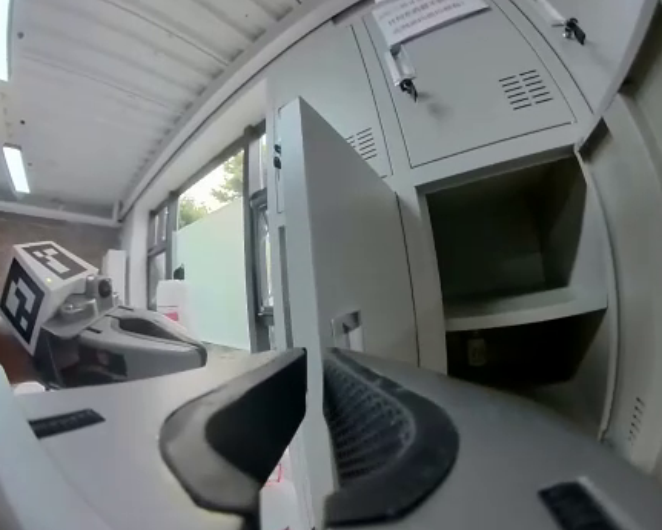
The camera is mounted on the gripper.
Q: depth check: the spot at column 162, row 234 vs the spot at column 160, row 76, which is farther
A: It's the spot at column 162, row 234.
Q: Work out which of the spot at column 200, row 185 and the spot at column 154, row 72 is closer to the camera.
A: I'd say the spot at column 154, row 72.
Q: How far back from the lens is the spot at column 235, row 45?
A: 1.15 metres from the camera.
Q: The spot at column 123, row 139 and the spot at column 515, row 320: which is further from the camera?
A: That would be the spot at column 123, row 139.
Q: Find the distance between the spot at column 200, row 185 and the spot at column 515, row 320.
A: My estimate is 2.83 metres.
